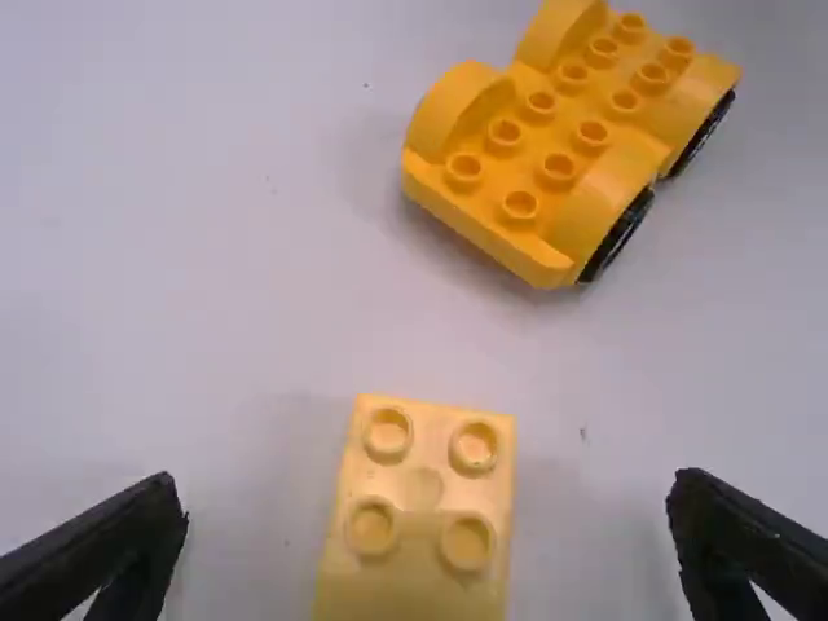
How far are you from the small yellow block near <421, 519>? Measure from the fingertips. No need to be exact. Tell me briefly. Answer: I'd put it at 7 mm.
